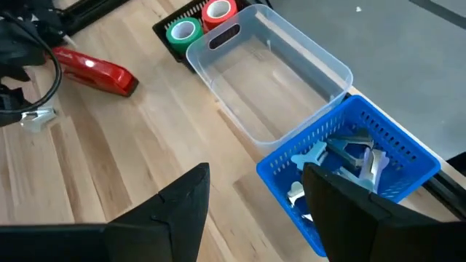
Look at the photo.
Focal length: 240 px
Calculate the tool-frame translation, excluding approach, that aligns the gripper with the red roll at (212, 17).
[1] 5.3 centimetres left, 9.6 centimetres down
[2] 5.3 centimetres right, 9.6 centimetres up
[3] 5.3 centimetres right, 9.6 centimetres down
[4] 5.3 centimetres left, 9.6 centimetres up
4
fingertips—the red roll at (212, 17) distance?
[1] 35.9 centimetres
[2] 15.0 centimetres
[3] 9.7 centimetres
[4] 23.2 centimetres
1
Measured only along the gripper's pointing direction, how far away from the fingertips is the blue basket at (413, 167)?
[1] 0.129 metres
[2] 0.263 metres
1
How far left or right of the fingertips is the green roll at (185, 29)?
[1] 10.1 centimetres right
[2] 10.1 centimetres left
2
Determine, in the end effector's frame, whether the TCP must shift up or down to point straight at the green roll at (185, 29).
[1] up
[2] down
1
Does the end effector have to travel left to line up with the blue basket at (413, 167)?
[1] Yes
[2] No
2
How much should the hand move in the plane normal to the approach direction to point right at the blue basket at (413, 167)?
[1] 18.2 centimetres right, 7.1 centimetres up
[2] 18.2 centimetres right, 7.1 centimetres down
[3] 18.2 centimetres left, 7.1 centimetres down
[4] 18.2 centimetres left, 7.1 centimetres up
2
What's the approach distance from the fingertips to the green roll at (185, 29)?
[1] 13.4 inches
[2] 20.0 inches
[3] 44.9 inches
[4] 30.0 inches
1
